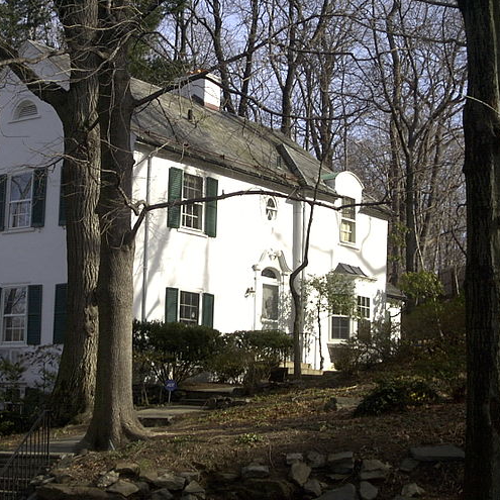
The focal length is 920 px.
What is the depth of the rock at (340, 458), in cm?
918.0
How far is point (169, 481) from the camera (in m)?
9.414
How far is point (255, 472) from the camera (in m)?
9.191
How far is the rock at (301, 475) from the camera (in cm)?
906.2
